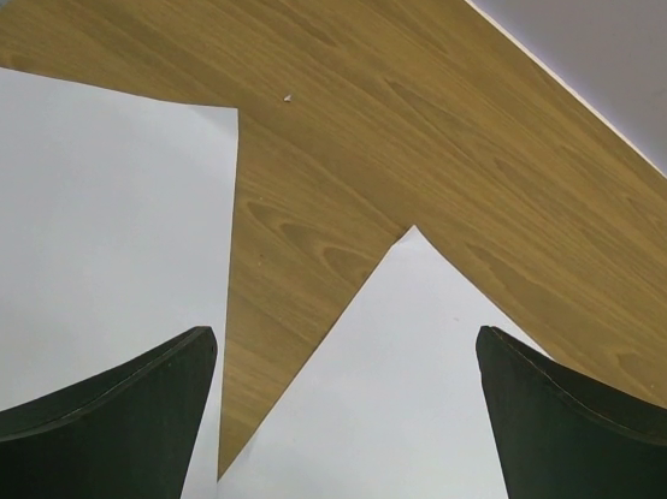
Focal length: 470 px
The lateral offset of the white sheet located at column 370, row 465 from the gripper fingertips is 10 millimetres right.
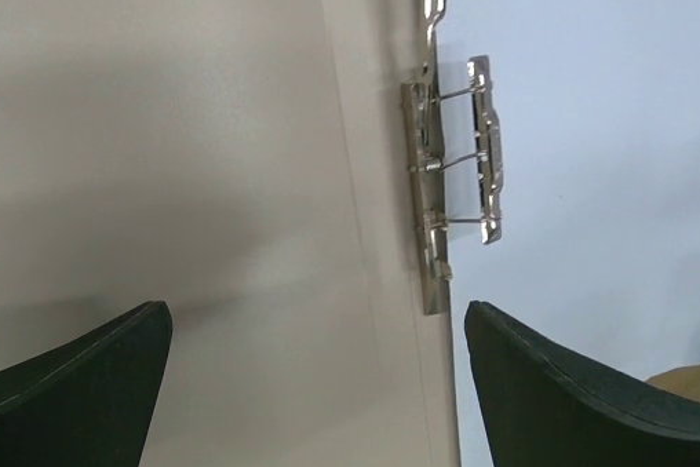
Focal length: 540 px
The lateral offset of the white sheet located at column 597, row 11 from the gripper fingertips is 126 millimetres right.
